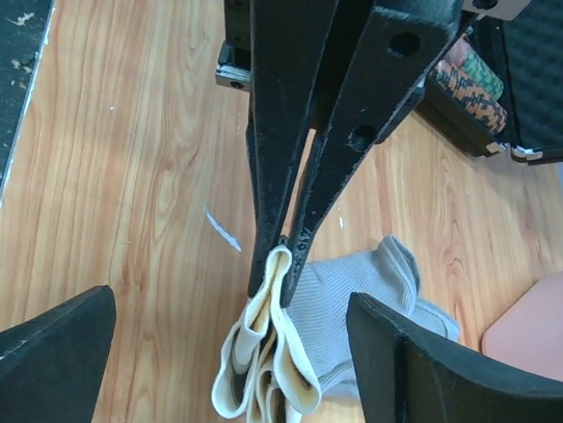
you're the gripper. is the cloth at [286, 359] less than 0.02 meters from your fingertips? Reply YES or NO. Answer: NO
